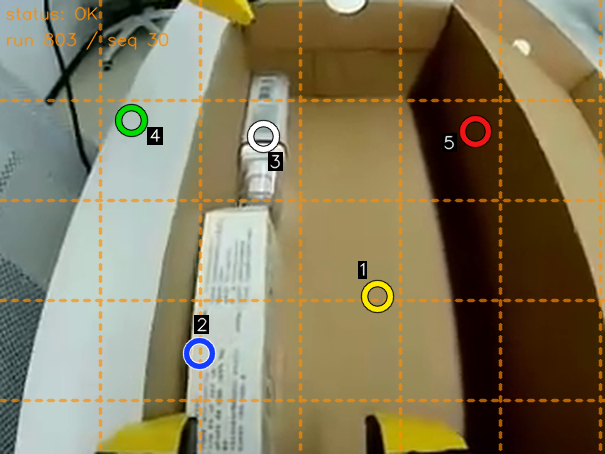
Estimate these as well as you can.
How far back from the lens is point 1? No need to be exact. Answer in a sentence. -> I'd say 0.21 m.
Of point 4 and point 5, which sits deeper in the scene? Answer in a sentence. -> I'd go with point 4.
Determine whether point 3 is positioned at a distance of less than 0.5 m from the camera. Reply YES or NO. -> YES
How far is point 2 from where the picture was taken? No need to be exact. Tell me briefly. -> 0.13 m.
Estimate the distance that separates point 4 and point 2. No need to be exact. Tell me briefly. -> Close to 0.25 m.
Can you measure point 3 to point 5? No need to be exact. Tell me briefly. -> approx 0.13 m
